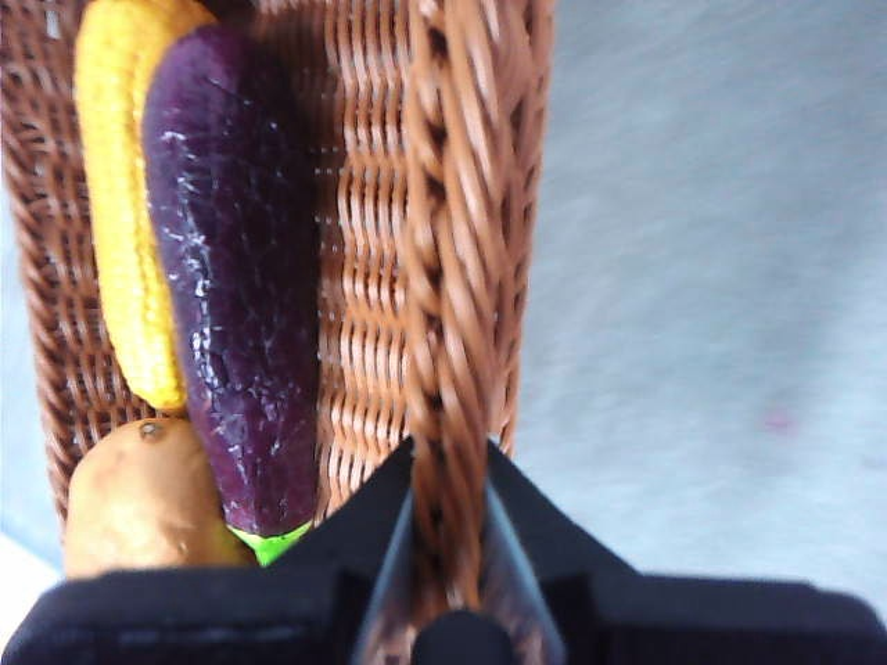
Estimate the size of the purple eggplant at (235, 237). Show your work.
Real size ≈ 14.5 cm
Endpoints: (204, 28), (281, 533)
Size in pixels = √((281 - 204)² + (533 - 28)²) = 511 px
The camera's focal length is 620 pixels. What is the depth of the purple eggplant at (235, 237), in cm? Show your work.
Depth = focal length × real size / size in pixels = 620 × 14.5 / 511 = 17.6 cm
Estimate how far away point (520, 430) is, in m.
0.30
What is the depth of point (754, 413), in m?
0.26
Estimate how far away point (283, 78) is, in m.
0.17
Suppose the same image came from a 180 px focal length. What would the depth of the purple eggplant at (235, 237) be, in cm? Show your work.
Depth = focal length × real size / size in pixels = 180 × 14.5 / 511 = 5.1 cm
